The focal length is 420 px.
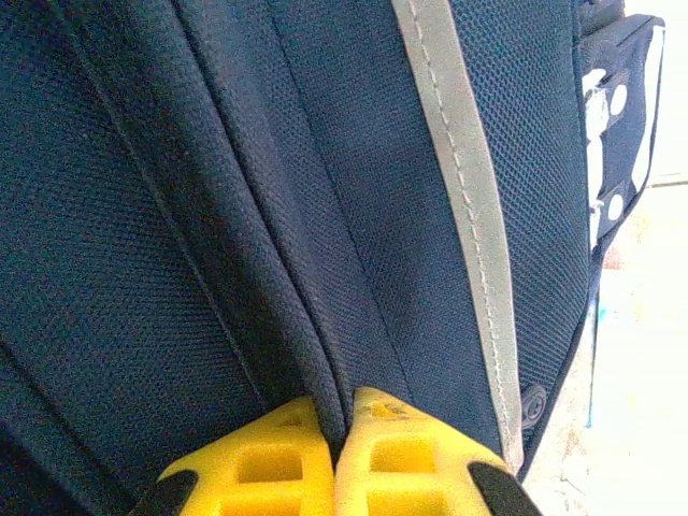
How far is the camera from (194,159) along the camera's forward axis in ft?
0.216

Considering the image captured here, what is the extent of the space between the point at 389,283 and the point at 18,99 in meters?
0.089

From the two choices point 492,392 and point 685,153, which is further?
point 685,153

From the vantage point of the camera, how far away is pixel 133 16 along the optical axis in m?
0.057

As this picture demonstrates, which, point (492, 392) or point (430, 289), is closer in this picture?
point (430, 289)

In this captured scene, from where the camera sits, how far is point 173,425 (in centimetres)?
8.9

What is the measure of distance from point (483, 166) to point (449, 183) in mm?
12

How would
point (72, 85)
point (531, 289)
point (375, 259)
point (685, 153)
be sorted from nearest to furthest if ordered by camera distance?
point (72, 85) < point (375, 259) < point (531, 289) < point (685, 153)

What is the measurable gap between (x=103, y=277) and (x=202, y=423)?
38 millimetres

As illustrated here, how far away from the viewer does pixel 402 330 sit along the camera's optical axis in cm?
12.3

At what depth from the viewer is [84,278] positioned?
0.250 ft

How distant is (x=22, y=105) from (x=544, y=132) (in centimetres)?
13.4

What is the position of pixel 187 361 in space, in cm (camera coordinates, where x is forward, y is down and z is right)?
(8.7, 2.1, -3.1)

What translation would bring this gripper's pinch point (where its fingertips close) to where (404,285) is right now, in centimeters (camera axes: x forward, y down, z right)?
(2.7, -2.7, 1.8)

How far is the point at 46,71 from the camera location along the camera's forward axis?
6.4 cm

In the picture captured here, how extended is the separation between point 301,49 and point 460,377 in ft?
0.356

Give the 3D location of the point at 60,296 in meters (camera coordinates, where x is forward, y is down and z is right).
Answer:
(0.075, 0.007, -0.050)

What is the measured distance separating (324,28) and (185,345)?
7.3 centimetres

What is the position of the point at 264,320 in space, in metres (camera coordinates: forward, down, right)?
(0.080, 0.012, -0.014)

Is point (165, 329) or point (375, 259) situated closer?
point (165, 329)

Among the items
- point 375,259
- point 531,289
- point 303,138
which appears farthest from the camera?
point 531,289

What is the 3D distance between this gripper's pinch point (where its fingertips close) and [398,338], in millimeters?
36

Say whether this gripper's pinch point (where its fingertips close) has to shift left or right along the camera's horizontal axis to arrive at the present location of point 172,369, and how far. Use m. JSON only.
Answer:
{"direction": "left", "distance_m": 0.035}

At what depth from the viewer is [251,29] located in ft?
0.246

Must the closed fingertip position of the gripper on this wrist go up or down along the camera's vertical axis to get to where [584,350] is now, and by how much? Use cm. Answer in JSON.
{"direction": "down", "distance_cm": 6.2}

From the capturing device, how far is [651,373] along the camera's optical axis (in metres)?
0.618

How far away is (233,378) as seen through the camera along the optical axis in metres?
0.091
